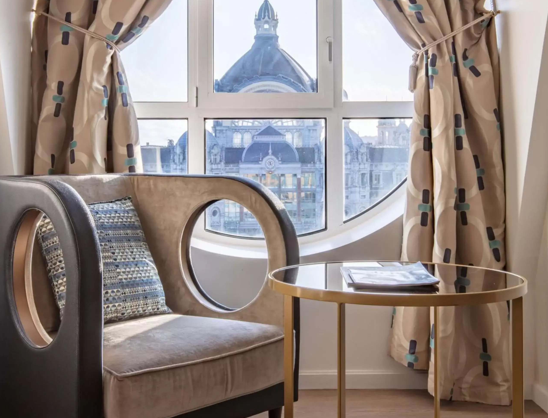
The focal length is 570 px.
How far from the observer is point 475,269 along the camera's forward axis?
4.52ft

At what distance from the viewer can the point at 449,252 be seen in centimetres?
200

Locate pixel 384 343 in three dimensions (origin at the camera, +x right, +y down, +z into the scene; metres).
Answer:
(0.43, 0.52, 2.20)

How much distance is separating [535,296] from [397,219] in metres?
0.56

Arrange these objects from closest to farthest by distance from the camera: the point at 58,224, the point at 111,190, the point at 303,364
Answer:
the point at 58,224 → the point at 111,190 → the point at 303,364

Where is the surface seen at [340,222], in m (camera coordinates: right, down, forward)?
(0.28, 0.06, 2.40)

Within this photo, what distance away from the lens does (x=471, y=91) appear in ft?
6.71

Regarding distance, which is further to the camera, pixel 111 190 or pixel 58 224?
pixel 111 190

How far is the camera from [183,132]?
94.2 inches

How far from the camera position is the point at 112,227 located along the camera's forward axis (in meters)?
1.66

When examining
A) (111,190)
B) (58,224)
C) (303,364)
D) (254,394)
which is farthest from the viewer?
(303,364)

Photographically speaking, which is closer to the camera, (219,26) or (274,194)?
(274,194)

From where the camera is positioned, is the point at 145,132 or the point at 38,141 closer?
the point at 38,141

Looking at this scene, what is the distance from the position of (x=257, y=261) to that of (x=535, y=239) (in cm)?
101

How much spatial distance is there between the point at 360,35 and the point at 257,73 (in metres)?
0.47

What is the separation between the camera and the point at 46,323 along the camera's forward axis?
1578mm

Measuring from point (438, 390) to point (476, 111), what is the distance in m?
1.05

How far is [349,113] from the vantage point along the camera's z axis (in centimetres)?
239

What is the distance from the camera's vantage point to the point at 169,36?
7.90 feet

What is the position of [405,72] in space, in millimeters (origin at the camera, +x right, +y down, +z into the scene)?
(558, -581, 2415)

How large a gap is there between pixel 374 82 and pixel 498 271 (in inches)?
50.6

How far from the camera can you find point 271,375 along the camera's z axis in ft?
4.85

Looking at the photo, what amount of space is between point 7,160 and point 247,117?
0.94 metres
